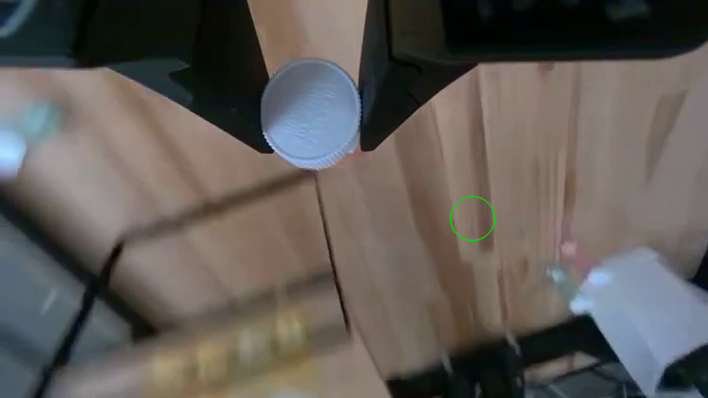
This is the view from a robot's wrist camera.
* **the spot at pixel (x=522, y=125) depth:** 14 inches.
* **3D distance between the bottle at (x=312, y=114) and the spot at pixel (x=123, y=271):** 14 inches.
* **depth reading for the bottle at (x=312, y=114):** 3 inches.
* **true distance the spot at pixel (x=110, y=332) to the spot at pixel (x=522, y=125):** 18 inches.
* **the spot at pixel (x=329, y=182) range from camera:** 13 inches.
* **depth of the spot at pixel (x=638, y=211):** 18 inches.
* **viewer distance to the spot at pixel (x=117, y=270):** 14 inches.
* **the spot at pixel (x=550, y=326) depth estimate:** 22 inches.
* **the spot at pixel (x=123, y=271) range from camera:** 14 inches.
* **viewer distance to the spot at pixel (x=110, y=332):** 14 inches.
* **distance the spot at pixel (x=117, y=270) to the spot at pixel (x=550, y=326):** 24 inches.
